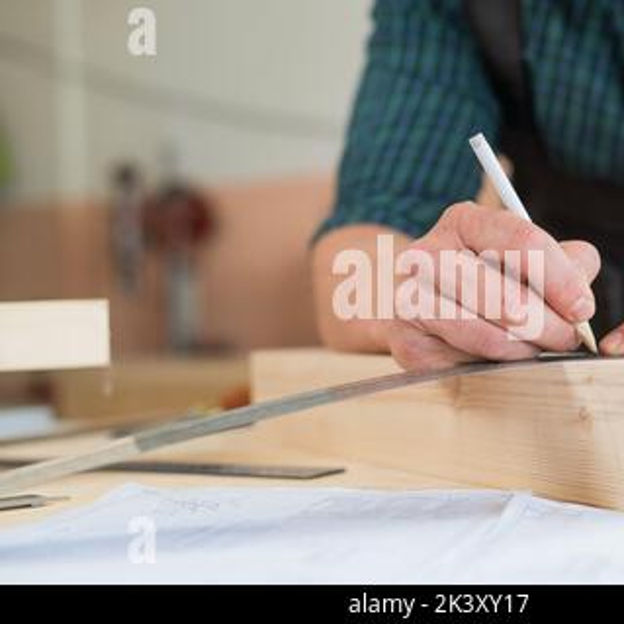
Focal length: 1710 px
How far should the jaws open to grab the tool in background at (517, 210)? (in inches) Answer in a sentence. A gripper closing on the tool in background at (517, 210) needs an opening of about 0.3 in.
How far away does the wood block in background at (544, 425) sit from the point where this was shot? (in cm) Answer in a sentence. Measured from the camera, the wood block in background at (544, 425) is 110.8 cm away.
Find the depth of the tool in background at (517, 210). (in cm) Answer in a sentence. Along the camera's viewing axis, the tool in background at (517, 210) is 107.1 cm out.
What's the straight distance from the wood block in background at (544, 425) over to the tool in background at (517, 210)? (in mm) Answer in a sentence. The wood block in background at (544, 425) and the tool in background at (517, 210) are 144 mm apart.
